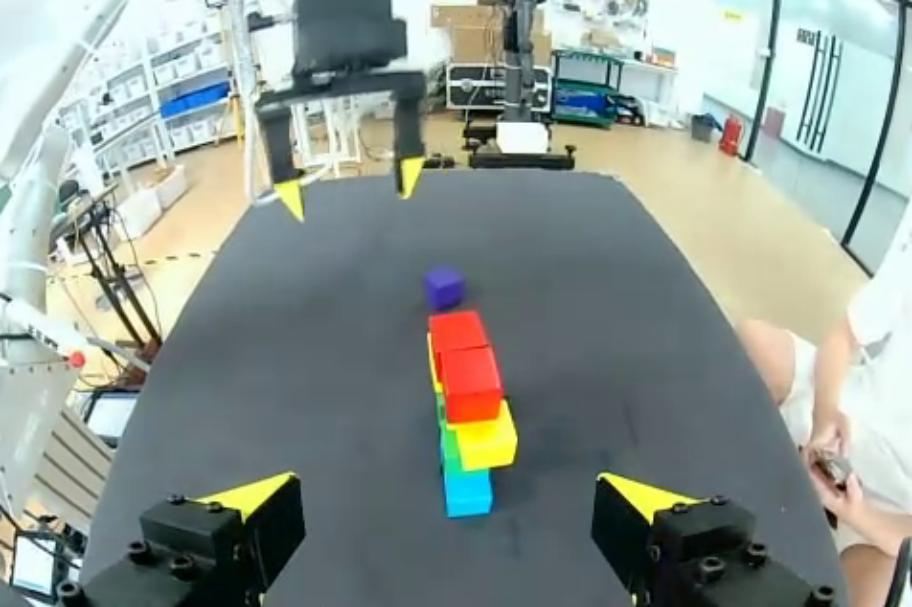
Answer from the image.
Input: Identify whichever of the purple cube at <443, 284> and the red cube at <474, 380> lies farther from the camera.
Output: The purple cube, I'd say.
